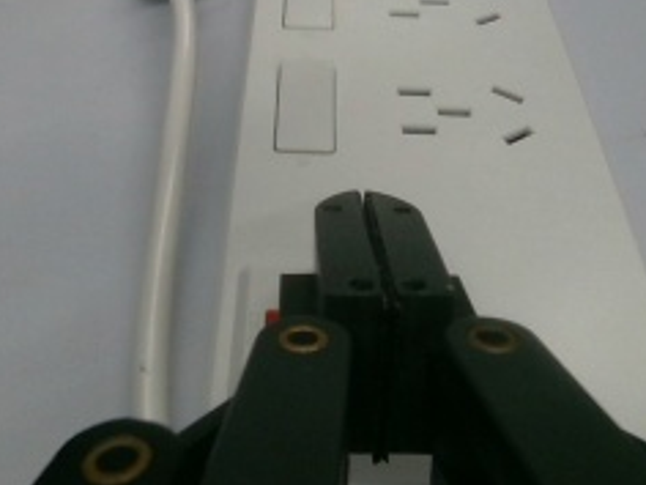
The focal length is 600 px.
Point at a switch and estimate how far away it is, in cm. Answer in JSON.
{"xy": [307, 78], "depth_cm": 14.8}
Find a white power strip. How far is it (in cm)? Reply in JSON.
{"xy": [414, 102], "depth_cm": 14.4}
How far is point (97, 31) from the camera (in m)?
0.195
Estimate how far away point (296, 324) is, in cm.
7.4
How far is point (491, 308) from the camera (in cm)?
10.7
